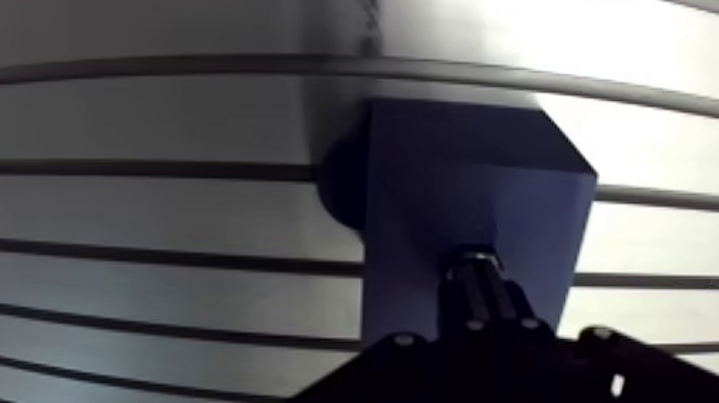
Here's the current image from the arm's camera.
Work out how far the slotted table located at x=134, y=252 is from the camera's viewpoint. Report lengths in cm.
27.5 centimetres
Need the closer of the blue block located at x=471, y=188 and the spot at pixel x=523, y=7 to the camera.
the blue block located at x=471, y=188
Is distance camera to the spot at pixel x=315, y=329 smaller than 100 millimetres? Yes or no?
no
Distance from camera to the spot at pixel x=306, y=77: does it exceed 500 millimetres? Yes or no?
no
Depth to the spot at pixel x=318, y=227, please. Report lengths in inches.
10.1 inches
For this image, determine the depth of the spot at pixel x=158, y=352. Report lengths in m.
0.301 metres
